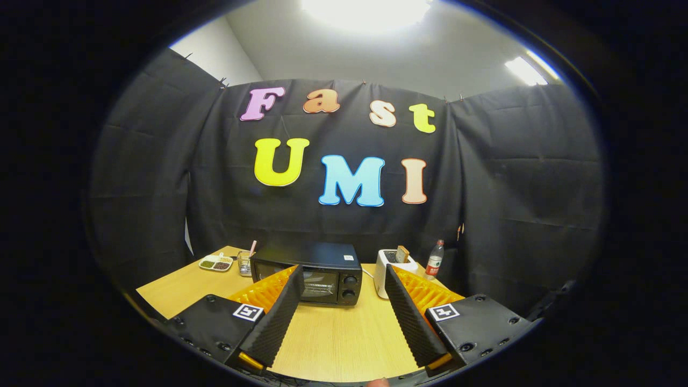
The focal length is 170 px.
> Does the divided dish at (215, 263) lie farther from the camera than the point at (396, 127)? Answer yes or no.
No.
> Tell me if the point at (488, 164) is nearer to the camera than 50 cm. Answer yes or no.
No.
> The point at (443, 218) vs the point at (326, 259), which is nearer the lens?
The point at (326, 259).
> What's the distance from my viewpoint to the point at (382, 194), in cm? Roughly is fine.
Around 101 cm.
> Tell me how far into the scene the point at (464, 150) sits, measured from the camera. Measure in cm. Roughly is fine.
Around 90 cm.
> How far off is the point at (236, 244) from whoever took this picture, in cm? Roughly is fine.
Around 88 cm.
> Compute the norm of the vector from the divided dish at (215, 263) to the point at (443, 218). Measure in cm. Roughly is fine.
Around 128 cm.
